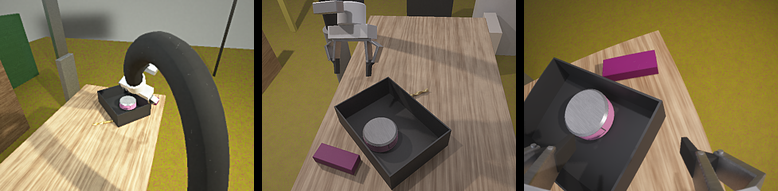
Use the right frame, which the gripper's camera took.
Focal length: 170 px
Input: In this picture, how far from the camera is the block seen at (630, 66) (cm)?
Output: 30
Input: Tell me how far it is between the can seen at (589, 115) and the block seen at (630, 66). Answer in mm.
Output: 113
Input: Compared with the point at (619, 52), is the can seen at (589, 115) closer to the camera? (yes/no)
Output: yes
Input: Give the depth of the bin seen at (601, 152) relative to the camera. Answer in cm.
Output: 26
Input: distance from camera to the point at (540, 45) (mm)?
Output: 1809
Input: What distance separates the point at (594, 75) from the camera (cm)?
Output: 26
